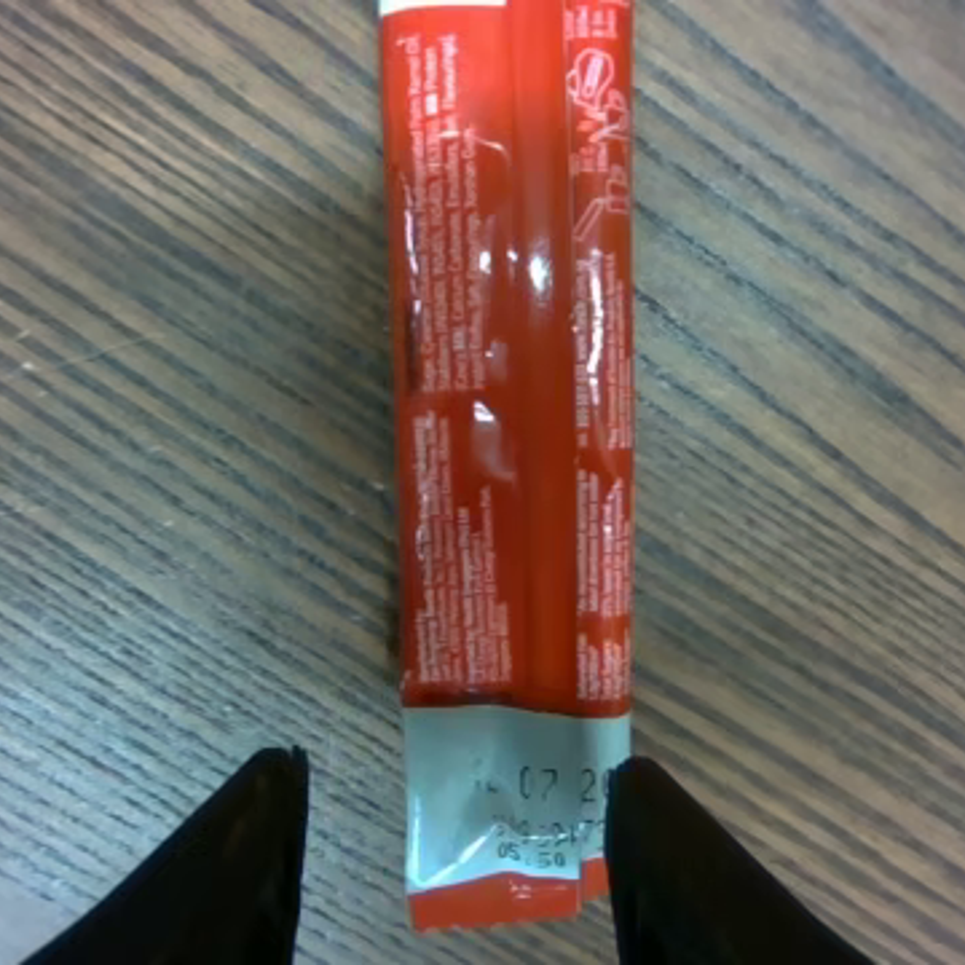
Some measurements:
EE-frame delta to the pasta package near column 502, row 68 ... right: 5 mm, up: 73 mm, forward: 37 mm
